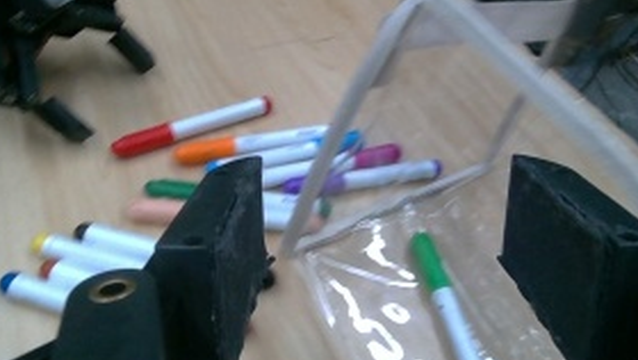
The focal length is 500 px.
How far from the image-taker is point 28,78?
36.1cm

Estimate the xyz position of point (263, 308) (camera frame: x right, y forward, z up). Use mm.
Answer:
(-36, 329, -84)

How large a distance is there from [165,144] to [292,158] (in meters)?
0.102

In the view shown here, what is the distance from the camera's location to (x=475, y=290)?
0.355 m

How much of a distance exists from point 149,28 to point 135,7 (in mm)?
40

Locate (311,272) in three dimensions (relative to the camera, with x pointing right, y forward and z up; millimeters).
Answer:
(-5, 349, -64)

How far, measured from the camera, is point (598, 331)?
7.0 cm

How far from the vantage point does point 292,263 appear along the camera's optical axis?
353 mm

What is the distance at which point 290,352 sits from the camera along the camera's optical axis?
1.028 ft

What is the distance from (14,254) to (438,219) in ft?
0.981

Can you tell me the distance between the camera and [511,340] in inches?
13.11

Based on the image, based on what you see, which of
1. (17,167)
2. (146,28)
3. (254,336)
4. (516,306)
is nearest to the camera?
(254,336)

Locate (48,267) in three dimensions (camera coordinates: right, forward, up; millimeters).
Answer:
(-166, 316, -54)

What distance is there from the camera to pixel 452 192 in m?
0.410

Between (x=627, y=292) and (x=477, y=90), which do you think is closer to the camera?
(x=627, y=292)

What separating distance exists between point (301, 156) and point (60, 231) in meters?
0.179

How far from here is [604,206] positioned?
2.99 inches

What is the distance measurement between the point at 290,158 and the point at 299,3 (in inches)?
9.92

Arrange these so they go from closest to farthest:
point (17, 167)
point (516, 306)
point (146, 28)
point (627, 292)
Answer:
point (627, 292), point (516, 306), point (17, 167), point (146, 28)

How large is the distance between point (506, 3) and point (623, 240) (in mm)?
271

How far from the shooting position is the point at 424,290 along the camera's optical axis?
1.152ft

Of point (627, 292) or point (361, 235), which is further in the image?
point (361, 235)
